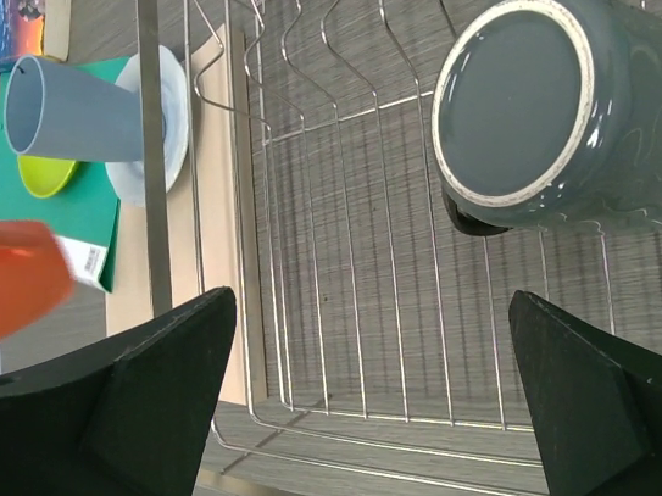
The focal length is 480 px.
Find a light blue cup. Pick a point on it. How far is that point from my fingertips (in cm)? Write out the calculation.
Where the fingertips would meet: pixel (369, 303), depth ≈ 14.9 cm
Light blue cup: pixel (66, 112), depth ≈ 35.6 cm
Ahead = object depth - fingertip depth = 35.6 - 14.9 = 20.7 cm
Right of the fingertips ≈ -23.2 cm
Down from the fingertips ≈ -11.8 cm
Total distance = sqrt(ahead^2 + right^2 + down^2) = sqrt(20.7^2 + (-23.2)^2 + (-11.8)^2) = 33.3 cm
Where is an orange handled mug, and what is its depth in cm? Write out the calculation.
Location: (28, 277)
Edge pixels: (29, 221), (29, 322)
Apparent span = 322 - 221 = 101 px
Actual span ≈ 6.0 cm
Depth = focal length * actual span / apparent span = 480 * 6.0 / 101 = 28.5 cm
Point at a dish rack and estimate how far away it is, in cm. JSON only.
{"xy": [389, 350], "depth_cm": 32.1}
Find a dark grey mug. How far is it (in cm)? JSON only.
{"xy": [584, 115], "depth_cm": 14.0}
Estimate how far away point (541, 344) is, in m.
0.121
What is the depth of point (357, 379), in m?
0.334
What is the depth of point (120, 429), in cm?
8.4
